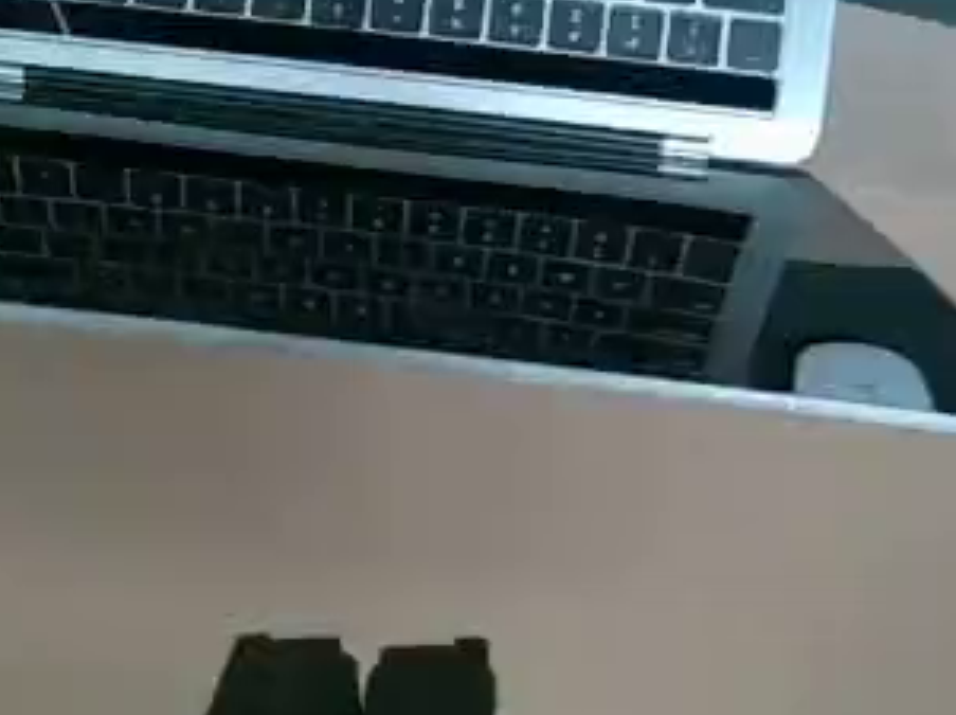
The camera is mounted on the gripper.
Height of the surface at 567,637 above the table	0.0 cm
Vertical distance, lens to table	47.7 cm
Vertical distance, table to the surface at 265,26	8.8 cm
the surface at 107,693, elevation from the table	0.0 cm
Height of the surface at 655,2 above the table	7.8 cm
